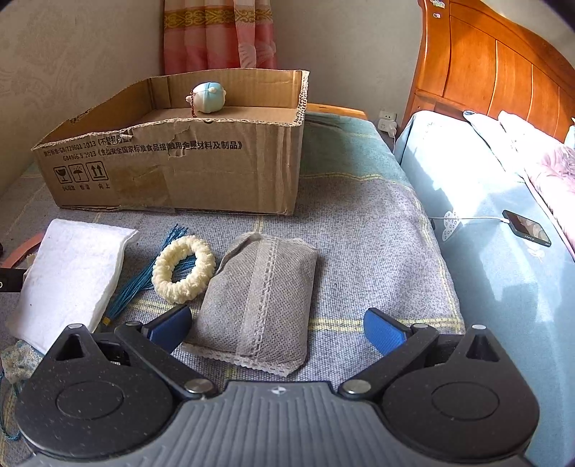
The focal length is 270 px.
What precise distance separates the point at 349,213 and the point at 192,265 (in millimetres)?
128

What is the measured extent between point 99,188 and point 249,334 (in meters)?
0.181

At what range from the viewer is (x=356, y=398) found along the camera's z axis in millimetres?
58

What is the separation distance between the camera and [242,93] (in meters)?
0.345

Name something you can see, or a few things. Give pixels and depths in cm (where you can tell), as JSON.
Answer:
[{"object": "cream scrunchie", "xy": [183, 268]}, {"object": "grey fabric pouch", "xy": [259, 291], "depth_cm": 13.9}, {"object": "phone", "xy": [527, 228]}]

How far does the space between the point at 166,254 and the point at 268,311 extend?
78mm

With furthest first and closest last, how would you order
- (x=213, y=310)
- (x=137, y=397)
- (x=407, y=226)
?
(x=407, y=226)
(x=213, y=310)
(x=137, y=397)

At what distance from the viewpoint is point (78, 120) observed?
21.1 centimetres

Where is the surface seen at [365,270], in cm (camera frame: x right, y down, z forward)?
(5.9, 1.6, 17.6)

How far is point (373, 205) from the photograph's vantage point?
0.219 metres

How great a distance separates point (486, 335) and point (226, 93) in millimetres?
407

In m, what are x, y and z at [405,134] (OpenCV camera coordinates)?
(0.513, -0.457, 0.938)

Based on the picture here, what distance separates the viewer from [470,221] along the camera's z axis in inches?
20.40

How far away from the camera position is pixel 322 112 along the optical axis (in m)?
0.386

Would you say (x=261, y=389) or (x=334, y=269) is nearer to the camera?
(x=261, y=389)

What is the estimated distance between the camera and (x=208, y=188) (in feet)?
0.611

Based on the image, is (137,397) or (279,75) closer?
(137,397)

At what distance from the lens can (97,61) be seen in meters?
0.382
